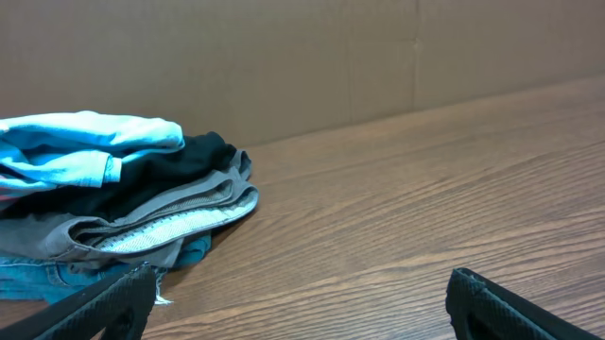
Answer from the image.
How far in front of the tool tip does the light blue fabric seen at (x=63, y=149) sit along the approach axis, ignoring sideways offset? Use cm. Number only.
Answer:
18.0
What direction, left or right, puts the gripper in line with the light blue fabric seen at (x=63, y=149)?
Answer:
left
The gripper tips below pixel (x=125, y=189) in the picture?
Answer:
yes
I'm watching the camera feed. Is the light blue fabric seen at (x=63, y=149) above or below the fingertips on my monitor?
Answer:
above
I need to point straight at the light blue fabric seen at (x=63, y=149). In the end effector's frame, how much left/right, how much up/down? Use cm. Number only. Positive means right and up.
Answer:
-21.3, -3.0
